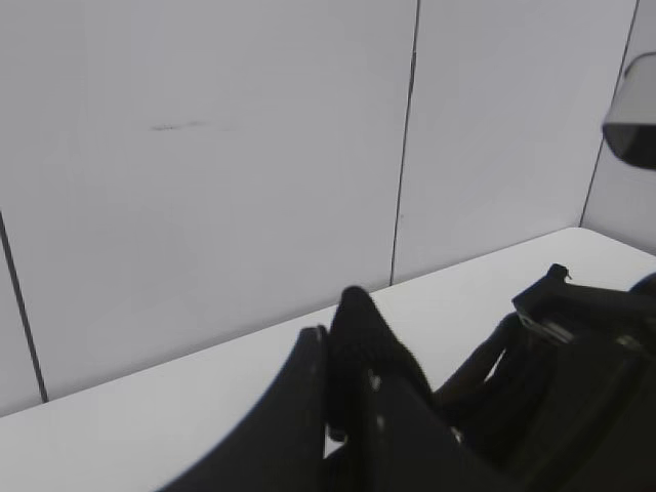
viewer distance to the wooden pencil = no wooden pencil visible
the spot at pixel (325, 84)–the pale grey panelled wall at pixel (206, 154) distance = 134mm
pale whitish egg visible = no
the faint dark horizontal scuff depth from viewpoint = 429mm
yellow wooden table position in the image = not found
